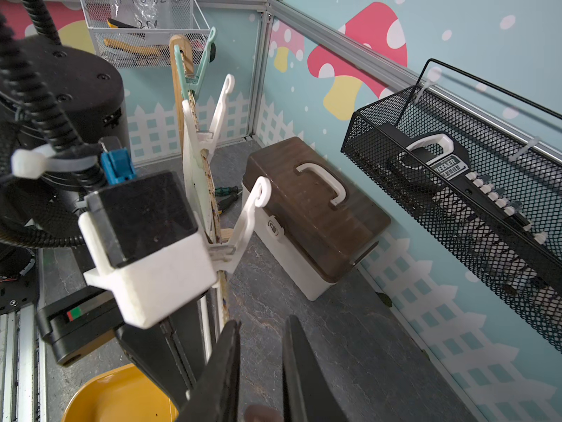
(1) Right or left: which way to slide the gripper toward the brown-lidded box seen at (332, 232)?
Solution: right
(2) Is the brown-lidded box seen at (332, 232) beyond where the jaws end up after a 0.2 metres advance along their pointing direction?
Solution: Yes
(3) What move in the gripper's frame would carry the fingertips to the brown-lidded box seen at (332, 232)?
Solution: 0.141 metres right / 0.160 metres down / 0.324 metres forward
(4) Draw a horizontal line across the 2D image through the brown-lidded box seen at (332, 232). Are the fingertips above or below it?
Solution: Below
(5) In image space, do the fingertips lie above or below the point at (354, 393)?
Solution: Above
